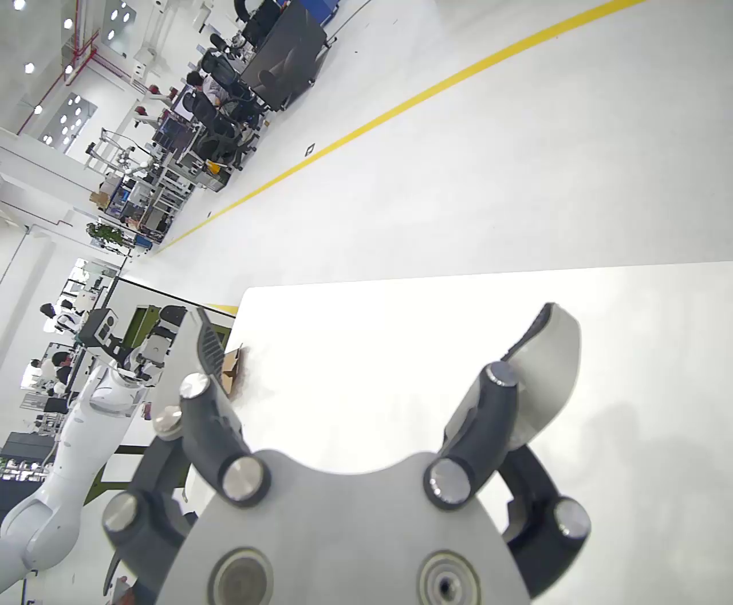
[request] Estimate the distance from the camera to the point at (570, 74).
(a) 296.6 centimetres
(b) 176.2 centimetres
(c) 104.6 centimetres
[reply] (c) 104.6 centimetres
[request] Which one is deeper in the image, the point at (144, 256) or the point at (449, 376)?
(a) the point at (449, 376)
(b) the point at (144, 256)
[reply] (b) the point at (144, 256)
[request] How far does the camera sit from the point at (450, 44)?
(a) 106.0 centimetres
(b) 169.5 centimetres
[reply] (b) 169.5 centimetres
[request] In this picture, how far from the camera is the point at (525, 435)?
(a) 10.2 centimetres
(b) 7.1 centimetres
[reply] (b) 7.1 centimetres
[request] How far does the point at (528, 63) lie from the point of view of this shot?
(a) 121.8 centimetres
(b) 181.0 centimetres
[reply] (a) 121.8 centimetres
